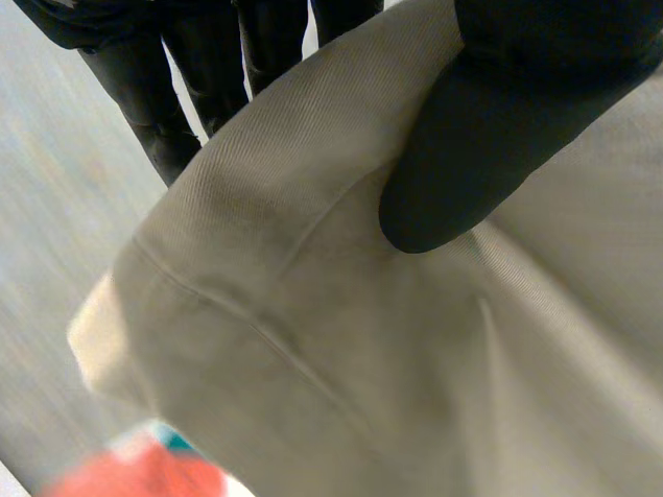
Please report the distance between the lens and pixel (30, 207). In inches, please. 22.6 inches
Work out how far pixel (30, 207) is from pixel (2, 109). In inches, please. 5.2 inches
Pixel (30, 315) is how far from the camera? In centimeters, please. 59.8 centimeters
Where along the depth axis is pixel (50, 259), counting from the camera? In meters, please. 0.594 meters
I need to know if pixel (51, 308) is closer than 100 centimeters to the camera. yes
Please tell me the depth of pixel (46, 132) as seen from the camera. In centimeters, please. 56.6 centimeters
